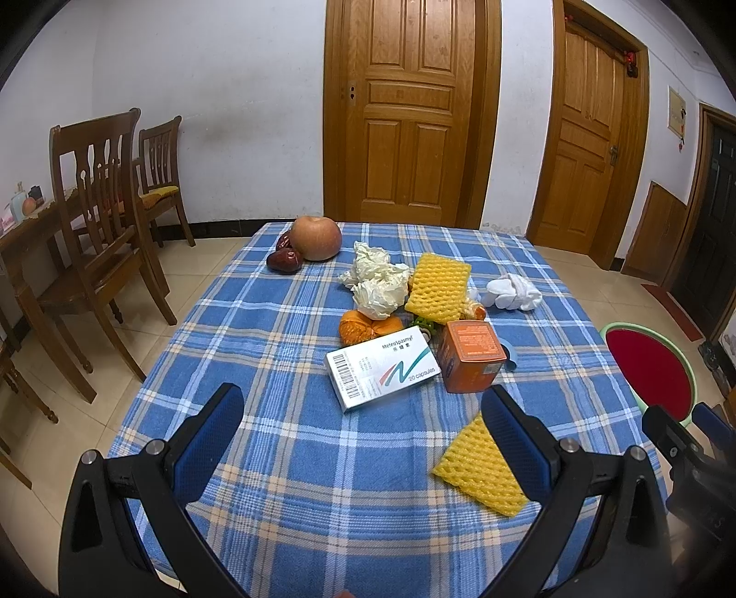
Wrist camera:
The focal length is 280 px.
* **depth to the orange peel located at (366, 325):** 11 in
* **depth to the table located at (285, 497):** 6 in
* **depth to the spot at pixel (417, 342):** 9 in
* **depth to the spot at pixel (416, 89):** 52 in
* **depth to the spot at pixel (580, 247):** 72 in
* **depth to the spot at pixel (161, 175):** 53 in
